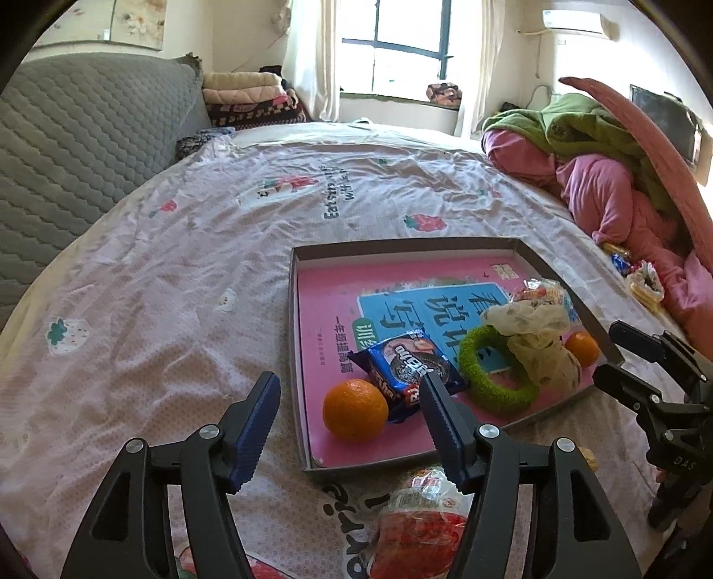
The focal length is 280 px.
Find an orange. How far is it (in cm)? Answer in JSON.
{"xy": [355, 411], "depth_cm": 14.8}
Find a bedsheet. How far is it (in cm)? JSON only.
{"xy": [154, 322], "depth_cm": 21.8}
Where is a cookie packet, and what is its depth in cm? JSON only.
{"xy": [397, 362], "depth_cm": 18.5}
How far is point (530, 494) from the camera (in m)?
0.125
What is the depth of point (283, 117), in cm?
141.2
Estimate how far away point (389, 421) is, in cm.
17.3
